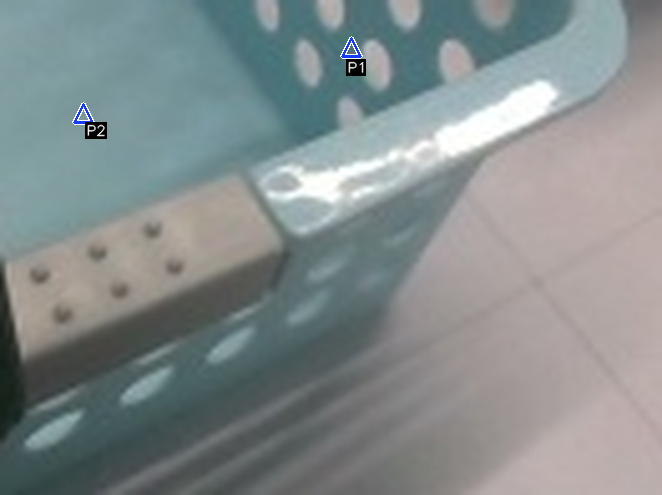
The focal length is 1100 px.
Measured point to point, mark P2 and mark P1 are 56 mm apart.
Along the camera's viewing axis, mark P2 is 223 mm out.
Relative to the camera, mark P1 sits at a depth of 202 mm.
